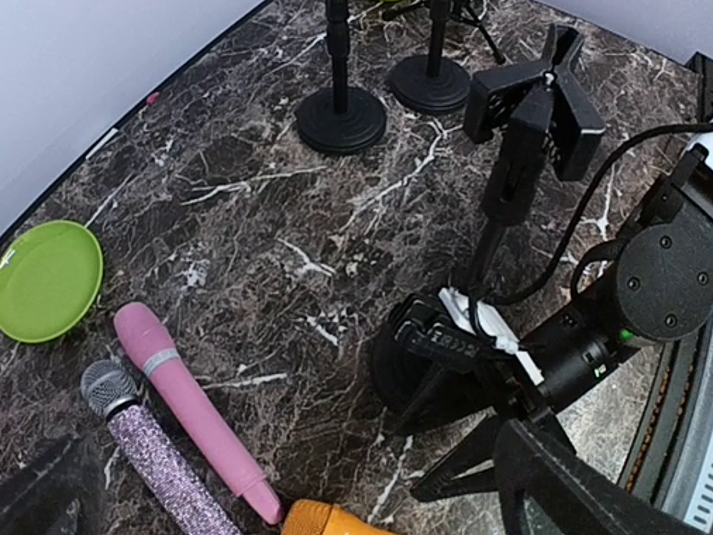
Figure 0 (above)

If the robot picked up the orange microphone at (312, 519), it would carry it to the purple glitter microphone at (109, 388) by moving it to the left in the frame.
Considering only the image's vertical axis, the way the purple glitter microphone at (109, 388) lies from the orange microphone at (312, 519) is up.
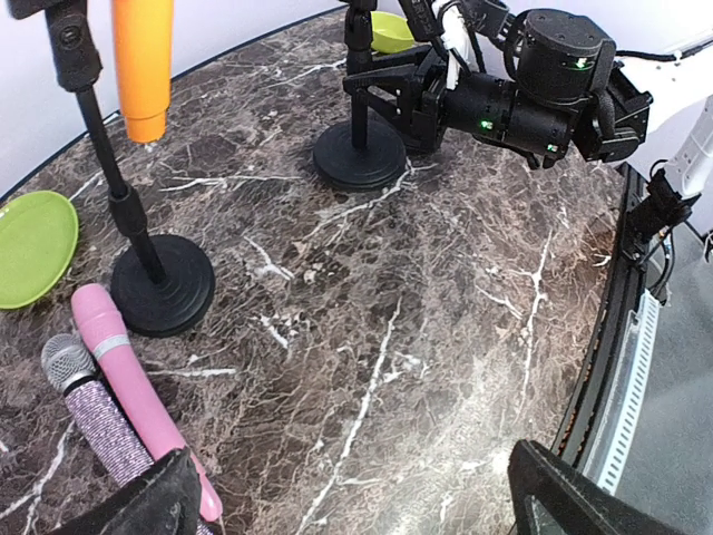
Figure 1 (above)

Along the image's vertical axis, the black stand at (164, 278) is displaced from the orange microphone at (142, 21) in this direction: down.
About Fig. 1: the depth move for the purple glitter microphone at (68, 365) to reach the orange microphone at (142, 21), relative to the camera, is closer
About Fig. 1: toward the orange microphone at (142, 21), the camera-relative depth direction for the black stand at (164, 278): closer
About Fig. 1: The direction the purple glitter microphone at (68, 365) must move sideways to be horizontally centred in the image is right.
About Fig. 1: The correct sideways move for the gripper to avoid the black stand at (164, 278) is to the right.
